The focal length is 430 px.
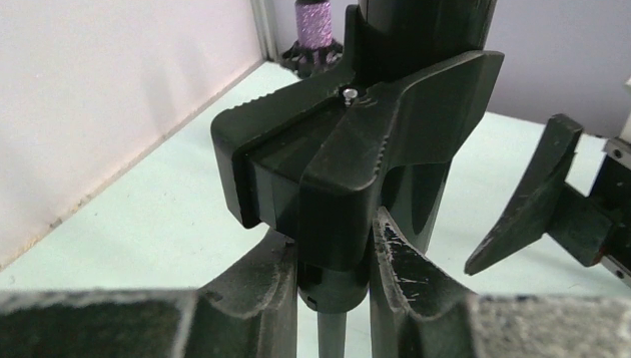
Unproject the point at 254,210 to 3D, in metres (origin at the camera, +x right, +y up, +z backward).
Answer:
(-0.013, -0.007, -0.097)

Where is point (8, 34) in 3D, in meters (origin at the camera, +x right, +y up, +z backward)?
(-0.356, 0.168, -0.516)

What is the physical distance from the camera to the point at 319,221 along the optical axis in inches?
3.46

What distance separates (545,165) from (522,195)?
0.024 m

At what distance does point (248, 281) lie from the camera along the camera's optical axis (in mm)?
85

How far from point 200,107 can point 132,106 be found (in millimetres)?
142

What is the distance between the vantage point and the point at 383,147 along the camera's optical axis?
0.090m

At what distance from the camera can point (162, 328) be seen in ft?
0.112

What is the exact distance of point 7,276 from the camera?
0.560 meters

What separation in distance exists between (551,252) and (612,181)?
0.260 m

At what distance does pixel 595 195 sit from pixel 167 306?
1.028ft

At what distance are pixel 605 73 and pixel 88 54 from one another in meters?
0.749

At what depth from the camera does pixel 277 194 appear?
0.090 metres

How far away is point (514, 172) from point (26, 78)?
64.5 centimetres

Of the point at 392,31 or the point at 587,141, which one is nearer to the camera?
the point at 392,31

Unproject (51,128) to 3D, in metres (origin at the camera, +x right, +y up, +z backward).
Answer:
(-0.350, 0.067, -0.593)

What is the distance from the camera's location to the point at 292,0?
0.831 metres

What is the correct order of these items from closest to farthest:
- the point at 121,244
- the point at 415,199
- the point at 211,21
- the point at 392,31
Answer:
1. the point at 392,31
2. the point at 415,199
3. the point at 121,244
4. the point at 211,21

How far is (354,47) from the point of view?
0.113 m

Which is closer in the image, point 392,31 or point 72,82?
point 392,31

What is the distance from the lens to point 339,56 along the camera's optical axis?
52.7 centimetres

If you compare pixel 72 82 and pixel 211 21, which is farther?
pixel 211 21

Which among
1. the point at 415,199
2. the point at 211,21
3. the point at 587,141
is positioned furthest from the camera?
the point at 211,21
